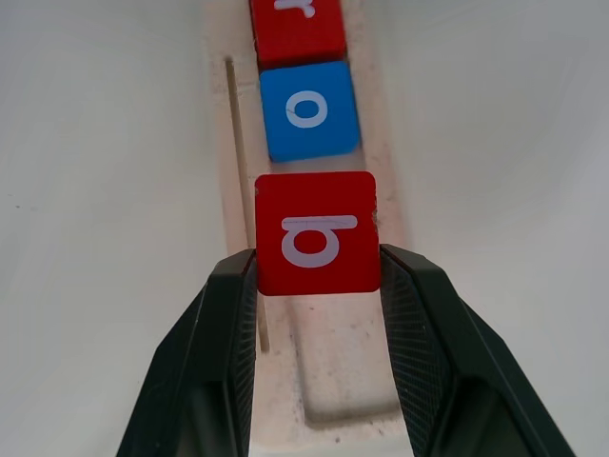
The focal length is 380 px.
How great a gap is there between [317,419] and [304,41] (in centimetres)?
12.7

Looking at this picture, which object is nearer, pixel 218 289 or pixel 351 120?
pixel 218 289

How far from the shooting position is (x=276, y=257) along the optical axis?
0.097m

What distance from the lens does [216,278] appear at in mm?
77

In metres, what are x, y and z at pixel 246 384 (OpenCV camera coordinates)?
(-0.010, 0.031, 0.073)

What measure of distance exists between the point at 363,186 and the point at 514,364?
54 mm

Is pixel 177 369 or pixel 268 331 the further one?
pixel 268 331

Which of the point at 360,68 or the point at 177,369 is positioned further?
the point at 360,68

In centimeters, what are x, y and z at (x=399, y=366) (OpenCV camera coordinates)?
(2.2, 3.1, 8.4)

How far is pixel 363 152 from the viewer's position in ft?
0.437

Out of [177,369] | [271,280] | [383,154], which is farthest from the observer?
[383,154]

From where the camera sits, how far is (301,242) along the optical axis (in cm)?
9.7

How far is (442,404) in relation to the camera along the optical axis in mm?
61

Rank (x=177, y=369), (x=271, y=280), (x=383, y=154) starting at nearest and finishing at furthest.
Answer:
(x=177, y=369), (x=271, y=280), (x=383, y=154)

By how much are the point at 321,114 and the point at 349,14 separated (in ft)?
0.137

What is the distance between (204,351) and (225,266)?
27 mm

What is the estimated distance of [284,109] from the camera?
12.8 centimetres

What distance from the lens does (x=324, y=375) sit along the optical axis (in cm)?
12.4

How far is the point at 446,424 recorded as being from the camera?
6.2 centimetres

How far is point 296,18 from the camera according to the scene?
0.429ft

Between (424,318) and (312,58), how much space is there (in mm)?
100

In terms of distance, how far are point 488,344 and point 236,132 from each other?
0.340 ft

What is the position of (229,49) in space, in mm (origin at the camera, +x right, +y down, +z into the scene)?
(-25, -63, 136)
